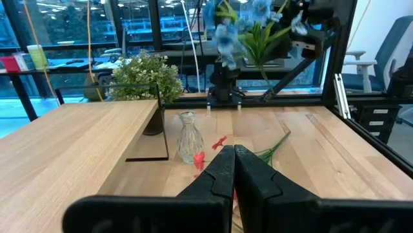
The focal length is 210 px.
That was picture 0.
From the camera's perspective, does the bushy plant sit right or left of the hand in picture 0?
Left
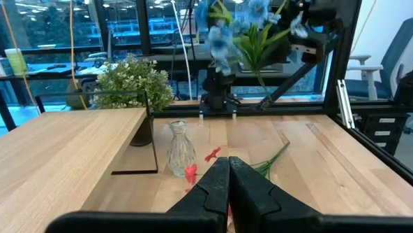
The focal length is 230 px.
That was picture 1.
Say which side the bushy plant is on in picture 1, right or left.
Left
